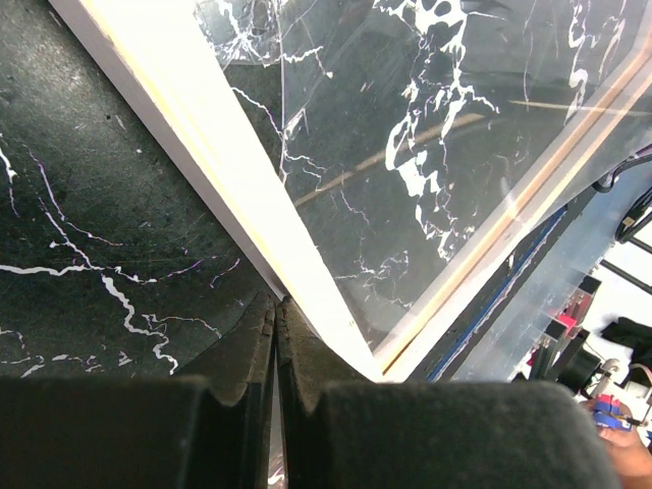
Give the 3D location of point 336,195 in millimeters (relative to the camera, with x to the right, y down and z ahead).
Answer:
(4, -18, 166)

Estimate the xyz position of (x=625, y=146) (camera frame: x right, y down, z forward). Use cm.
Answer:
(26.9, -8.9, 42.5)

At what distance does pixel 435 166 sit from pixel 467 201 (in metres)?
0.06

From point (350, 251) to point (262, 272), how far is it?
51 millimetres

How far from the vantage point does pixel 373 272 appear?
8.53 inches

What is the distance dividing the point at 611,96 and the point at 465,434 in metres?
0.40

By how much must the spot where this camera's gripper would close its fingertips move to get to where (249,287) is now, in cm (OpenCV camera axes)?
(-1.0, -0.4, 0.6)

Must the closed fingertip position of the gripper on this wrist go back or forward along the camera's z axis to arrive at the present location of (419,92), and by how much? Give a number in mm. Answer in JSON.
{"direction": "forward", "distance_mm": 25}

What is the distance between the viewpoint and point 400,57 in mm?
154

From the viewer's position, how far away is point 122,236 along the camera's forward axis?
0.353ft

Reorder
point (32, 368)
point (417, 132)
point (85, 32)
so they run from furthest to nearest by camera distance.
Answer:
1. point (417, 132)
2. point (32, 368)
3. point (85, 32)

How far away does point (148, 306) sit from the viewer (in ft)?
0.41

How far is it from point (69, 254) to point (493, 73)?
192 mm

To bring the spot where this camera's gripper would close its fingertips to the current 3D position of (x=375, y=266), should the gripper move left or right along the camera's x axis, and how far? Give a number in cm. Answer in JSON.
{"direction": "right", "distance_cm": 4.1}

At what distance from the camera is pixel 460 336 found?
397 millimetres

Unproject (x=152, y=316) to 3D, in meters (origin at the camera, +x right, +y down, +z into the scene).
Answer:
(-0.052, 0.022, 0.127)

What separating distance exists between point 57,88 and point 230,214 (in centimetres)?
5.6

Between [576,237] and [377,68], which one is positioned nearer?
[377,68]

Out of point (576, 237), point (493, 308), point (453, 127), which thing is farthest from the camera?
point (576, 237)

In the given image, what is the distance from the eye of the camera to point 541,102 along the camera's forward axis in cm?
26.7

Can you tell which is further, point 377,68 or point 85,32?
point 377,68

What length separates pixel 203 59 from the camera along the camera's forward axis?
9.8cm

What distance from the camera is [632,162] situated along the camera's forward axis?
53.5 cm

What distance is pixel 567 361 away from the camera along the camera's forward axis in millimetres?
1022

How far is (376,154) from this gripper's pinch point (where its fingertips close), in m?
0.07

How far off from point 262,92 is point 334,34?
0.03m

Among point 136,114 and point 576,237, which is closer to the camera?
point 136,114
